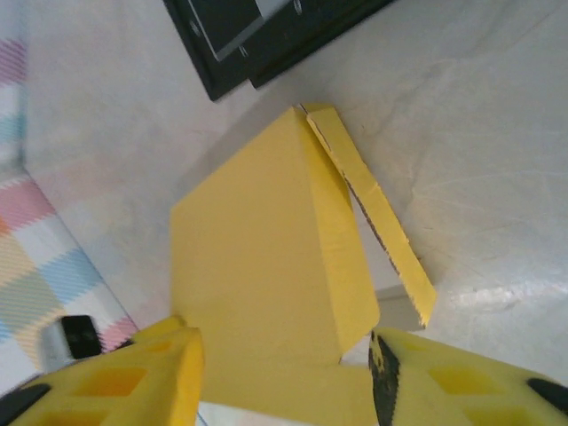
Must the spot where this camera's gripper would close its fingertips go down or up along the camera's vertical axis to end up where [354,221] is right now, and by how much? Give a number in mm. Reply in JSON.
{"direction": "up", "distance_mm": 31}

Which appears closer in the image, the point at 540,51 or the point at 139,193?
the point at 540,51

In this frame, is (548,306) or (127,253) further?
(127,253)

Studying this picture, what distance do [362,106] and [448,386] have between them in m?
0.158

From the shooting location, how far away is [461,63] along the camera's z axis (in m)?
0.157

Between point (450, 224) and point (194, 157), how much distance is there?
8.59 inches

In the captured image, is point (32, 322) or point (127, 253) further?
point (32, 322)

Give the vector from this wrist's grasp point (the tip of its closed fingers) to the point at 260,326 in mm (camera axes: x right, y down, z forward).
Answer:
(-13, 30, 111)

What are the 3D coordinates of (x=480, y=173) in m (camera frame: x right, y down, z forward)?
(0.100, -0.020, 0.173)

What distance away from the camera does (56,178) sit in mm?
587

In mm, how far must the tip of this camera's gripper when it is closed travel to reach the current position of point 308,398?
95

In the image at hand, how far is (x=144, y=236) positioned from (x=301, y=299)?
0.344 meters

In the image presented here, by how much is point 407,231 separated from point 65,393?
0.193m

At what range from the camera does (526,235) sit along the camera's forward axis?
0.172m

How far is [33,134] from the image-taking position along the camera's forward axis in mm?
561

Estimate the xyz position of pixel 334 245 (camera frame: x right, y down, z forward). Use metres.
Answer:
(0.028, 0.016, 0.178)

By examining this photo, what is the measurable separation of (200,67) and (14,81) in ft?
1.532

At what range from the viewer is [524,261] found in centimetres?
17.9

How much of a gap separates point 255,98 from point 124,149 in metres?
0.217

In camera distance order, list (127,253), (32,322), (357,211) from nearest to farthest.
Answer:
(357,211) → (127,253) → (32,322)

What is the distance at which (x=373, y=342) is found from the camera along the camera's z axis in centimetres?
8.9

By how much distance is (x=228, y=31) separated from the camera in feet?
0.585

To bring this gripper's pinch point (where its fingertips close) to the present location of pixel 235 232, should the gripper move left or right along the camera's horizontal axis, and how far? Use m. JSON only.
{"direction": "left", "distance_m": 0.031}

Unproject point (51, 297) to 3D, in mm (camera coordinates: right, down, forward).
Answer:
(-444, 163, 672)

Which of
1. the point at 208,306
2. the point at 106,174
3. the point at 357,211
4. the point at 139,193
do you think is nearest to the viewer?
the point at 357,211

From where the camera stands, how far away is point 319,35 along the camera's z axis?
0.183m

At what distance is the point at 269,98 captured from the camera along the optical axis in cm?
23.4
